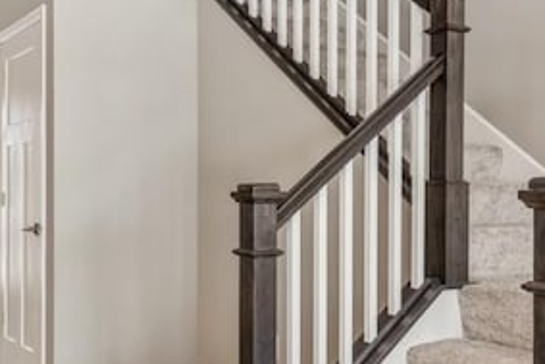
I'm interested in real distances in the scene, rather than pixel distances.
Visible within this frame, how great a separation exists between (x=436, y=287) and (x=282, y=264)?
80 centimetres

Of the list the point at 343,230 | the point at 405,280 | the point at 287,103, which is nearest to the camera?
the point at 343,230

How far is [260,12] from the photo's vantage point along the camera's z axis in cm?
373

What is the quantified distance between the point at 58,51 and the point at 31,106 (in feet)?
1.46

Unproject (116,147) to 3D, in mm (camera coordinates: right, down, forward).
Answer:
(-798, -176, 3818)

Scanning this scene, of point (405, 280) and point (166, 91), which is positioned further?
point (166, 91)

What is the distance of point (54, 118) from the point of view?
3.64 meters

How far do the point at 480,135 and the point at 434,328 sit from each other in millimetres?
1192

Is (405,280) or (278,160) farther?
(278,160)

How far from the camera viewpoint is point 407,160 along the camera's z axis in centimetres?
316

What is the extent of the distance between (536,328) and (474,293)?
1101mm

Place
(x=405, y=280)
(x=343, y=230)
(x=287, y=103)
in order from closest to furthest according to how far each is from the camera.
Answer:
1. (x=343, y=230)
2. (x=405, y=280)
3. (x=287, y=103)

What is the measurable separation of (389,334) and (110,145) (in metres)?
1.86

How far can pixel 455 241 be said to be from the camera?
2727 mm

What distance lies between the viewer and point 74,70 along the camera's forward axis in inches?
145

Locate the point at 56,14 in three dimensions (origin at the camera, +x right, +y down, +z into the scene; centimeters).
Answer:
(-105, -82, 364)

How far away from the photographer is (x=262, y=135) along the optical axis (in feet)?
11.8

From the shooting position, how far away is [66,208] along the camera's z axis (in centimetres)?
365

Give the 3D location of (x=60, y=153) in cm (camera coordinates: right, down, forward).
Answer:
(-104, -14, 365)

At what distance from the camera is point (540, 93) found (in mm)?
3442

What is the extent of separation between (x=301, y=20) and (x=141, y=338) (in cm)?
178

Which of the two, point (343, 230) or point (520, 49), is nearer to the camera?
point (343, 230)

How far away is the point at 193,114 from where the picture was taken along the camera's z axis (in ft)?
13.3
